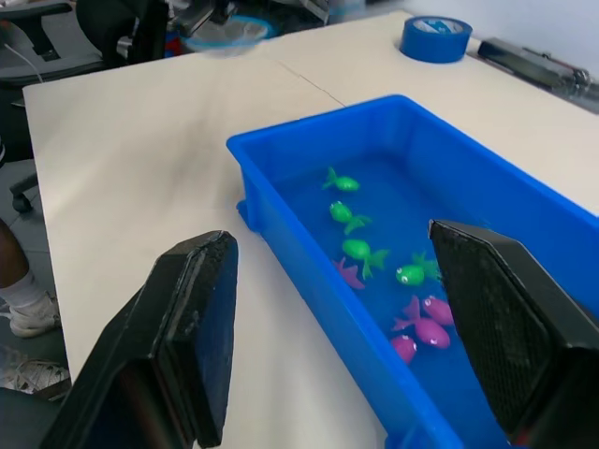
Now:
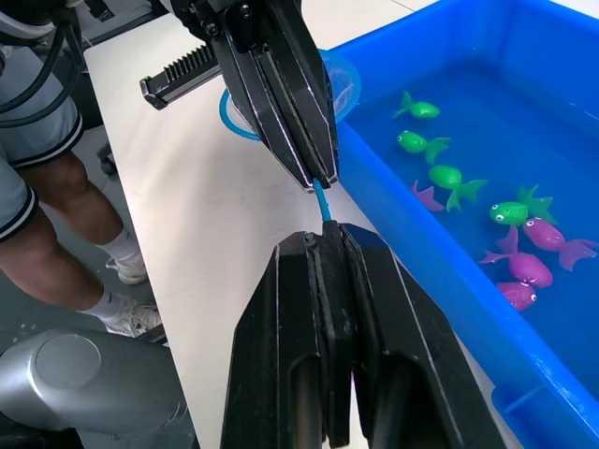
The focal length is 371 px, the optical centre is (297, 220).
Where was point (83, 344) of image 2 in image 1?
out of view
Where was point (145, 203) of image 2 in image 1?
[66, 245]
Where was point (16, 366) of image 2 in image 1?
out of view
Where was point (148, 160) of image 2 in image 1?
[76, 202]
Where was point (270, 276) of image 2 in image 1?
on the gripper
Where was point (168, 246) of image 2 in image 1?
[86, 291]
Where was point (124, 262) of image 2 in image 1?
[22, 310]
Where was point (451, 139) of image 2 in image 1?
[368, 214]
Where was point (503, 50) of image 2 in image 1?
[413, 145]
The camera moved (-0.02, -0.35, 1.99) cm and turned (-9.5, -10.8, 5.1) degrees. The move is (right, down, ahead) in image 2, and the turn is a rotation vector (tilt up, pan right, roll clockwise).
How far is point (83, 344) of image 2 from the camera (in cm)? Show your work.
In image 1: out of view, so can't triangulate
Depth by eye ≈ 34.5 cm
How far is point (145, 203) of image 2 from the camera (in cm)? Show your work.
In image 1: (66, 245)
Lens distortion: small
With the camera's turn undone = (66, 245) rotated by (9.5, 10.8, -5.1) degrees = (154, 199)
Shift in x = 154 − 145 = 9 px, too small to triangulate
Depth by eye ≈ 34.7 cm
